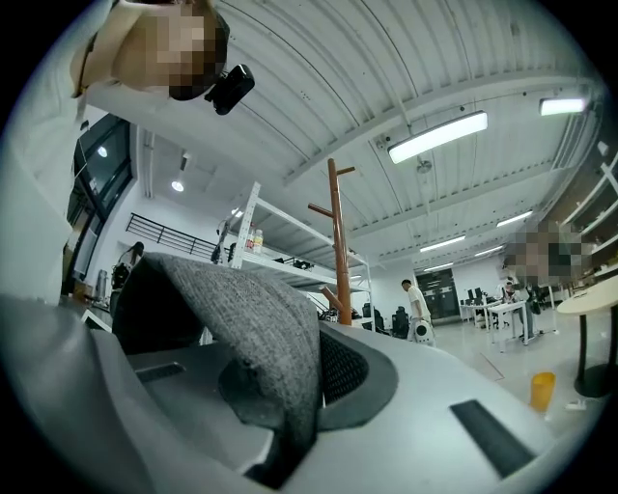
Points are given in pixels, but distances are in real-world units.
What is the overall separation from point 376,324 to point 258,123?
361.6 centimetres

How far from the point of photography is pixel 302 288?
1806mm

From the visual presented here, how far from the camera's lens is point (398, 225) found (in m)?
2.95

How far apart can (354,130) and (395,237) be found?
2914 millimetres

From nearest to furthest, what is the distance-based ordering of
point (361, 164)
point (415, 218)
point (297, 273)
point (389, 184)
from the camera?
1. point (297, 273)
2. point (361, 164)
3. point (389, 184)
4. point (415, 218)

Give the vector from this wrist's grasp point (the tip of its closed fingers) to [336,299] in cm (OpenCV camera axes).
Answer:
(6.4, 6.3, 21.0)

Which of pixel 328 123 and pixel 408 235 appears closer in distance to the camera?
pixel 328 123

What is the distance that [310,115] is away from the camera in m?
1.22

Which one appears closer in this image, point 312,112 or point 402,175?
point 312,112

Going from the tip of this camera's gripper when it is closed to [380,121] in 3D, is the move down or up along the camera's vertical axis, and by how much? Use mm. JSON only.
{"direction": "up", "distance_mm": 1322}

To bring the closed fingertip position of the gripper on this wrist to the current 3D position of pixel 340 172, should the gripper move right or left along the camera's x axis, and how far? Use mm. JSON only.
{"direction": "right", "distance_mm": 126}

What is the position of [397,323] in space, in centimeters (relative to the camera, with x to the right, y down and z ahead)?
(271.2, 238.7, 391.4)

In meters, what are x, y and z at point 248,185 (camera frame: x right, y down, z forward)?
(-1.005, -1.004, 2.130)

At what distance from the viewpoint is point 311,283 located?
150.5 centimetres

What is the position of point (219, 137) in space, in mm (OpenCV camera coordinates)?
(-1117, -1352, 1349)

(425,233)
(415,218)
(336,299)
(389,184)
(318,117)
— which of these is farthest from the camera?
(425,233)

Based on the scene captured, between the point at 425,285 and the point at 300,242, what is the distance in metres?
5.46

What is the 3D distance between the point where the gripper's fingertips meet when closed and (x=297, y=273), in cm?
97.5

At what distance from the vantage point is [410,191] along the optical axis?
6.857 feet

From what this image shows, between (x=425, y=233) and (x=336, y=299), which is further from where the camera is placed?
(x=425, y=233)

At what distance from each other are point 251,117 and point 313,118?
66.6 cm

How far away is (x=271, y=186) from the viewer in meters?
2.16

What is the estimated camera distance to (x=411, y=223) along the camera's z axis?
2850 millimetres

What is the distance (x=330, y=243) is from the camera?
153.1cm

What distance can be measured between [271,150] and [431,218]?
10.880 feet

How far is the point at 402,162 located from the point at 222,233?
2.34 metres

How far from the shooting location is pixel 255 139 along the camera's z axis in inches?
56.47
